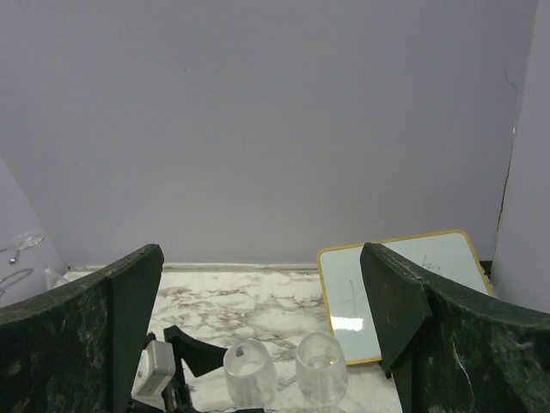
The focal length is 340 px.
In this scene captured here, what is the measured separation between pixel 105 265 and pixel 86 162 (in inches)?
13.29

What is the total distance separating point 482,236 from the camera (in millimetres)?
760

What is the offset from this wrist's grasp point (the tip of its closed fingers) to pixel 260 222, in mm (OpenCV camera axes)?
(-33, 17, 694)

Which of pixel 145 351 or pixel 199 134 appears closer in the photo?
pixel 145 351

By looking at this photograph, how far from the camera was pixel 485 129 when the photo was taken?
2.122 feet

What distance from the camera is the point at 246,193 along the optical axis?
2.653 feet

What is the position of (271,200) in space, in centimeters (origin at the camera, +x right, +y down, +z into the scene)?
(-1.1, -1.7, 80.6)

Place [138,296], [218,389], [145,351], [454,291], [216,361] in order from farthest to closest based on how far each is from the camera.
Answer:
[218,389] → [216,361] → [145,351] → [138,296] → [454,291]

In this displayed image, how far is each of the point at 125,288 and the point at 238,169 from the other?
68.0 cm

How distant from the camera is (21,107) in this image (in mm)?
792

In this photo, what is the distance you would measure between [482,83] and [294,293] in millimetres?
565

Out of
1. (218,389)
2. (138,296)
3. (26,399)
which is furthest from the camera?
(218,389)

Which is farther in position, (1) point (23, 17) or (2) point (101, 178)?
(2) point (101, 178)

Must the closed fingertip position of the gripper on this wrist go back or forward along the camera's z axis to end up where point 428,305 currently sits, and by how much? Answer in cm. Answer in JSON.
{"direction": "back", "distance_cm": 6.2}

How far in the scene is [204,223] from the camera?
0.874 metres

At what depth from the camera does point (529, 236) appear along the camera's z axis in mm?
614

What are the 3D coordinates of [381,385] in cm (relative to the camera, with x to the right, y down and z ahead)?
(17.5, 29.3, 55.7)

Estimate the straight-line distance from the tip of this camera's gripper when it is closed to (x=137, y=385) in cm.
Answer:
29.8

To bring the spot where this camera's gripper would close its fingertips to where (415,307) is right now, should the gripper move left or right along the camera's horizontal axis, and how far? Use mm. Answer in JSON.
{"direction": "right", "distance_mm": 46}

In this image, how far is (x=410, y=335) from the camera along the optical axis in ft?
0.320

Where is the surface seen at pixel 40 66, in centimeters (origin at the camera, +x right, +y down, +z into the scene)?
(-51.8, -31.0, 73.4)

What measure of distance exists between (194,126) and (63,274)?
674mm

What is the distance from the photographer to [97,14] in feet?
2.164

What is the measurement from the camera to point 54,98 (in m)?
0.767

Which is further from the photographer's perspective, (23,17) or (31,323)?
(23,17)

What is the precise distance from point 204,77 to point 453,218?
617 mm

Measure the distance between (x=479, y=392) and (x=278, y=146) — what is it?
2.264ft
